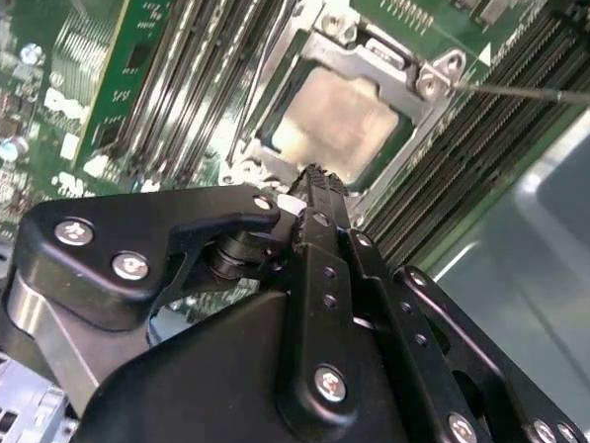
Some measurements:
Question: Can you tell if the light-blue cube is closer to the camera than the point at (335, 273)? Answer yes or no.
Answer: not found

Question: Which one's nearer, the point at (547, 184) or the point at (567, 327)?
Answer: the point at (567, 327)

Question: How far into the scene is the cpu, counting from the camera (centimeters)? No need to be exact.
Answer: 16 cm

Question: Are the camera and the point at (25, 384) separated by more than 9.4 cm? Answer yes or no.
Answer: yes

